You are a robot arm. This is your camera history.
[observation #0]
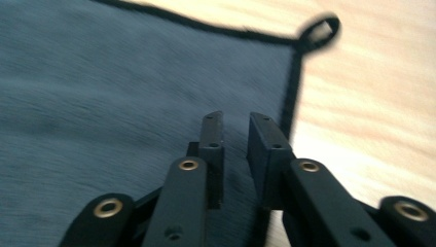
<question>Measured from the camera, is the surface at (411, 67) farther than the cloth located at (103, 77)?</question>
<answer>Yes</answer>
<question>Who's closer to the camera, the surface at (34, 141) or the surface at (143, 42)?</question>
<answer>The surface at (34, 141)</answer>
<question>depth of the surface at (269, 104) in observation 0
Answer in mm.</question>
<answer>Roughly 161 millimetres</answer>
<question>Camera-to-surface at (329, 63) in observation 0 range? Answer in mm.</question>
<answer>Roughly 184 millimetres</answer>
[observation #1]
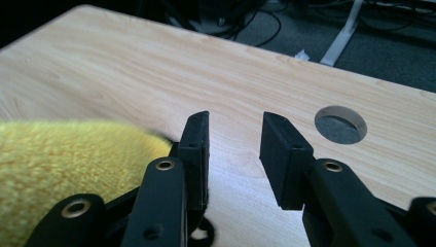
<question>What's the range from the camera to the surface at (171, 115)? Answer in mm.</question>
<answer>Roughly 262 millimetres</answer>
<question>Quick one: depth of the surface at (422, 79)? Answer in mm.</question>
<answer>Roughly 1060 millimetres</answer>
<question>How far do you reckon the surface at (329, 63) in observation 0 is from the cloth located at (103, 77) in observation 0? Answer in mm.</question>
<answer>Roughly 178 millimetres</answer>
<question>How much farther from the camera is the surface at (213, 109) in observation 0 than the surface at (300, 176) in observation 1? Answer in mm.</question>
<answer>83 millimetres</answer>
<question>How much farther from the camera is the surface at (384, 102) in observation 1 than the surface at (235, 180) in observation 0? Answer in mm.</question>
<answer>121 millimetres</answer>
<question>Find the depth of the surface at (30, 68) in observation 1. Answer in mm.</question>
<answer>Roughly 355 millimetres</answer>
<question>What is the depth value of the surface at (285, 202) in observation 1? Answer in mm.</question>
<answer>Roughly 77 millimetres</answer>
